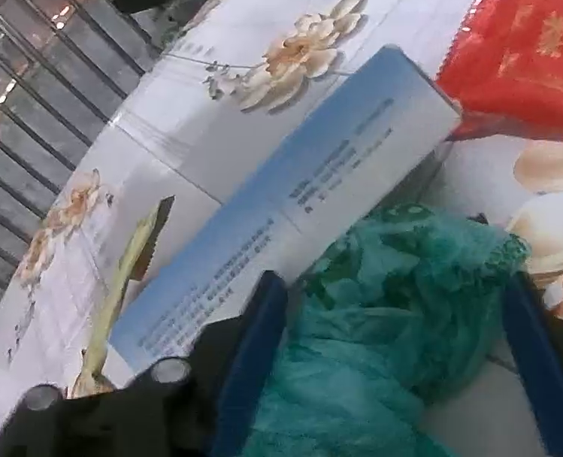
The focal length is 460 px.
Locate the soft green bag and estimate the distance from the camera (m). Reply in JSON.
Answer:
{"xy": [357, 379], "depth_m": 0.110}

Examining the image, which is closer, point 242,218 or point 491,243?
point 491,243

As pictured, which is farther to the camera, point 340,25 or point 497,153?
point 340,25

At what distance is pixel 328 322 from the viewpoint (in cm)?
12.0

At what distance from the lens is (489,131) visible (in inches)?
6.03

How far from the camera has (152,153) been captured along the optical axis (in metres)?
0.375

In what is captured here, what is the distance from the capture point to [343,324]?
118mm

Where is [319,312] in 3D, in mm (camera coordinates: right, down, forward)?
(10, 22, 122)

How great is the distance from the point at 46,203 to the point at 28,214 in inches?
4.53

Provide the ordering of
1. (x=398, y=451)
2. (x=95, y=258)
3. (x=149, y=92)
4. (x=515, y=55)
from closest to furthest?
(x=398, y=451) → (x=515, y=55) → (x=95, y=258) → (x=149, y=92)

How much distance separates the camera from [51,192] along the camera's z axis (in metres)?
2.208

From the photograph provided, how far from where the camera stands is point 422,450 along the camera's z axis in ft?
0.361

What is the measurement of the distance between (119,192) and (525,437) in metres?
0.355

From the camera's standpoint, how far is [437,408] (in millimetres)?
118

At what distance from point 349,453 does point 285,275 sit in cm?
5.0

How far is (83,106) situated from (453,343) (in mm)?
2398

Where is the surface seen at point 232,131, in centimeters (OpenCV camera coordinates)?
(-3.3, -6.2, 29.8)

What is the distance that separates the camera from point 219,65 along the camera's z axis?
15.39 inches
